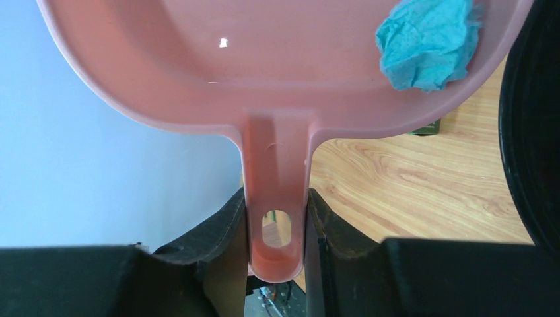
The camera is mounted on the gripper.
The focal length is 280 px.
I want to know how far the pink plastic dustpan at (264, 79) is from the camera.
115 millimeters
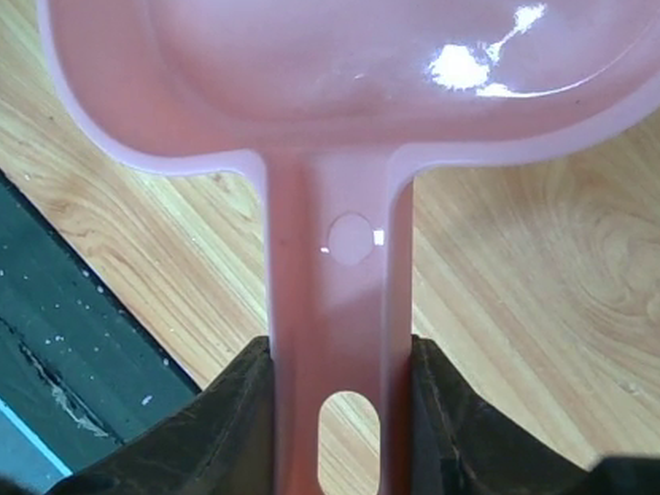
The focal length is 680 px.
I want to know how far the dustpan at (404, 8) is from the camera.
144 millimeters
